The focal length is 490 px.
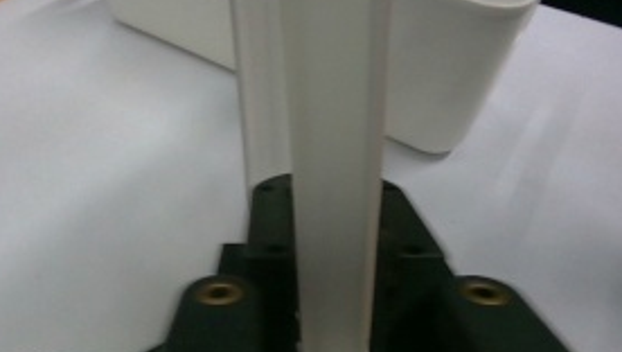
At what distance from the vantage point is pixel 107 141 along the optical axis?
271 millimetres

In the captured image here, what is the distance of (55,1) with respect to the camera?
1.221 ft

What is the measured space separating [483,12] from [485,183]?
9.6cm

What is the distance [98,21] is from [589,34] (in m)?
0.37

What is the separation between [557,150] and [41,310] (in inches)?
11.33

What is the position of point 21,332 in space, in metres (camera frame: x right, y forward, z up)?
(-0.119, 0.189, -0.064)

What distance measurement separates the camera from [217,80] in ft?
1.04

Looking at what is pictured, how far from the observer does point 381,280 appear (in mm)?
81

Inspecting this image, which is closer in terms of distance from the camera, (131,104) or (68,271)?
(68,271)

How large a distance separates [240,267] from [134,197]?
0.18m

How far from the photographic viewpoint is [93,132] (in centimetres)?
27.5

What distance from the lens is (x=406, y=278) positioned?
0.08m

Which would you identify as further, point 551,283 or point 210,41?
point 210,41

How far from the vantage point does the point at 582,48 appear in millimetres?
382

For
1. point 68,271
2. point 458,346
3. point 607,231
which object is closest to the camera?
point 458,346

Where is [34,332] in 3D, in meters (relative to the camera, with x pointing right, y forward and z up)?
(-0.113, 0.190, -0.064)

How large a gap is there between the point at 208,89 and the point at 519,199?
0.19 m

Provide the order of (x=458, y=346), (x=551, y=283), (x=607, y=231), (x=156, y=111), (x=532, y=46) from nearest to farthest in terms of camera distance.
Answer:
(x=458, y=346) → (x=551, y=283) → (x=607, y=231) → (x=156, y=111) → (x=532, y=46)

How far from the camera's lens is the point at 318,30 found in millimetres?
57

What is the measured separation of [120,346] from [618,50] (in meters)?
0.40

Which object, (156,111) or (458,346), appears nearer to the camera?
(458,346)

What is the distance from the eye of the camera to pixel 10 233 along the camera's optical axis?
22.2 centimetres

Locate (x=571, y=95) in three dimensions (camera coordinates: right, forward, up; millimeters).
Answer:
(171, 338, 52)
